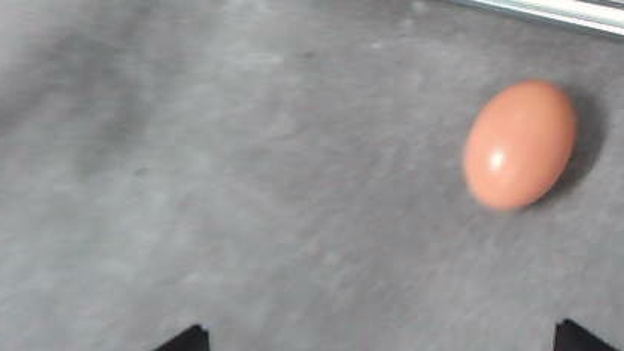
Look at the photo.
The camera is separated from the small smooth reddish-brown egg @ <520, 143> by 283 mm.
The small smooth reddish-brown egg @ <520, 143> measures 44 mm across.
